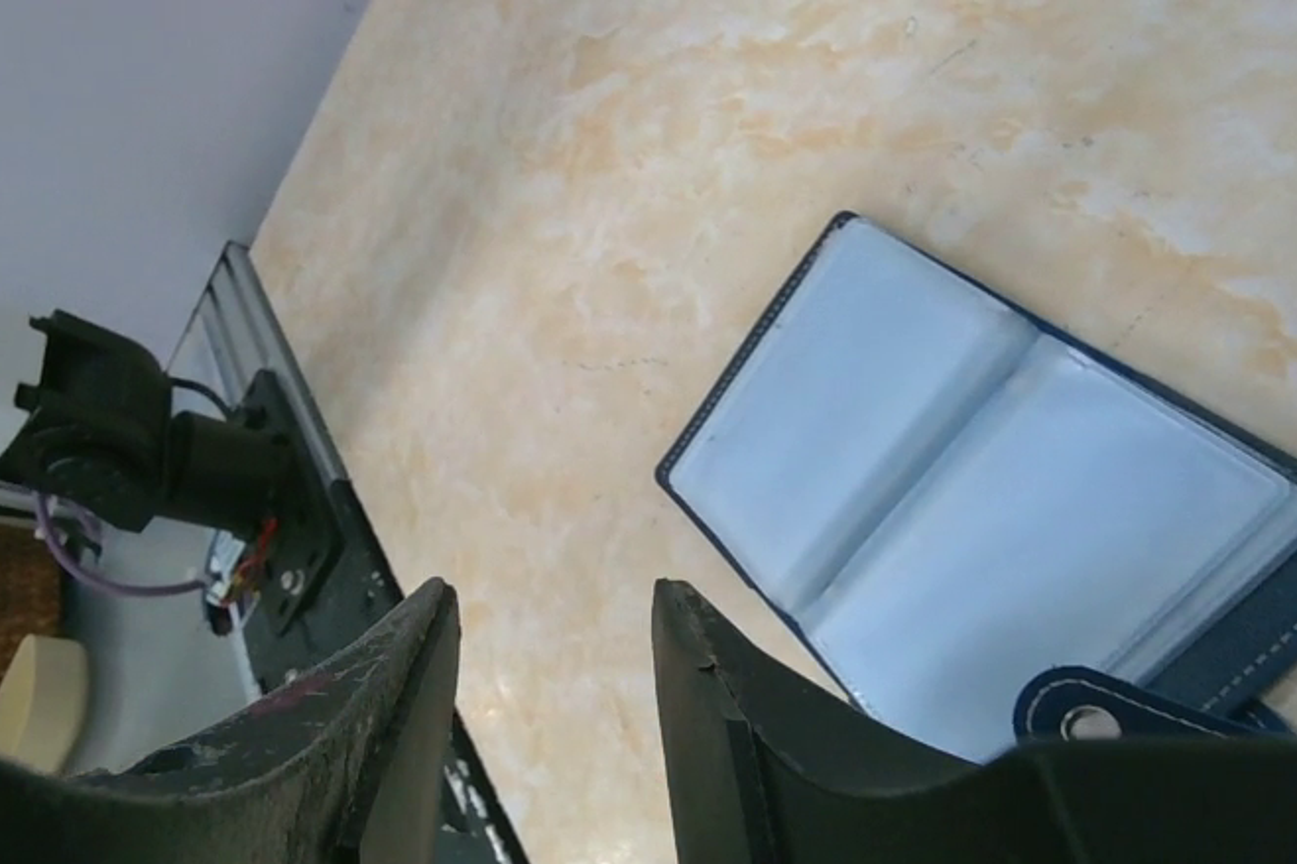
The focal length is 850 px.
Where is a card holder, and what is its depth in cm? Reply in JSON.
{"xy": [994, 516], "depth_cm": 19.8}
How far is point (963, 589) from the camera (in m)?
0.199
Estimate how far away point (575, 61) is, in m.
0.397
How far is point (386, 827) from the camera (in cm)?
8.9
